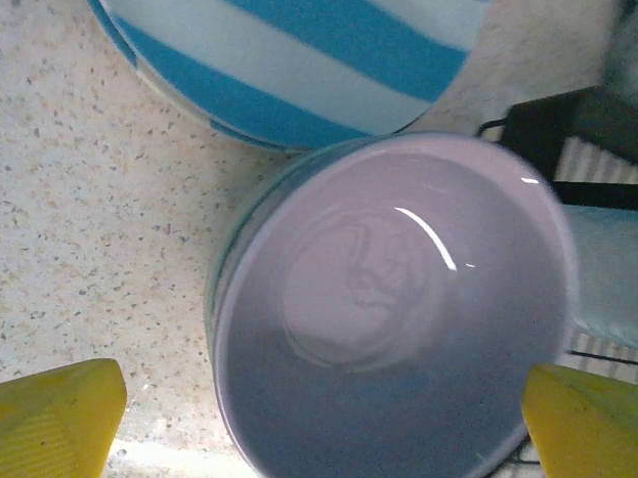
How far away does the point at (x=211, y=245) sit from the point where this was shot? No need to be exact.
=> around 9 in
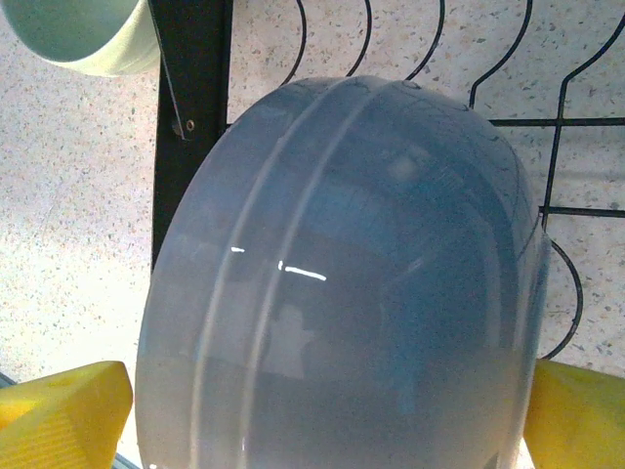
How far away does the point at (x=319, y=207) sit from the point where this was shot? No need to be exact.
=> around 3 in
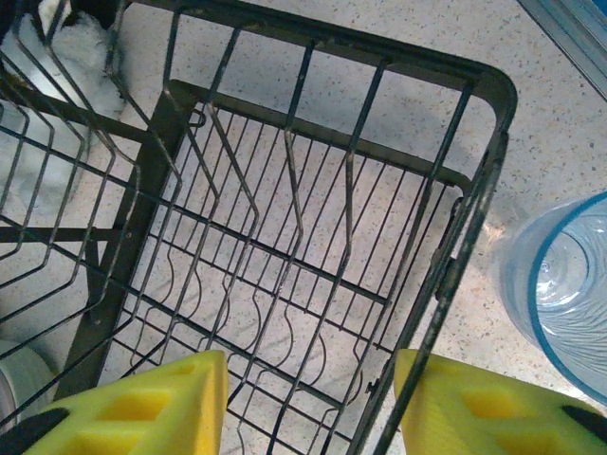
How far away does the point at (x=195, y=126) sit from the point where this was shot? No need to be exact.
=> around 16 in
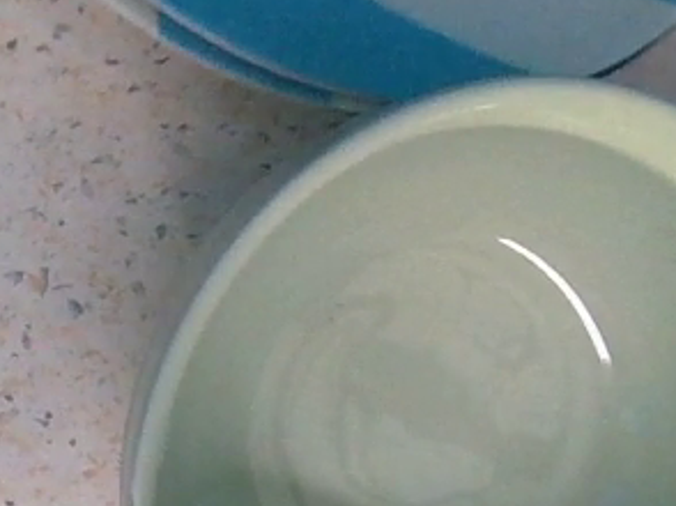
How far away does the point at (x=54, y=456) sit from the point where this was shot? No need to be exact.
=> around 8 in
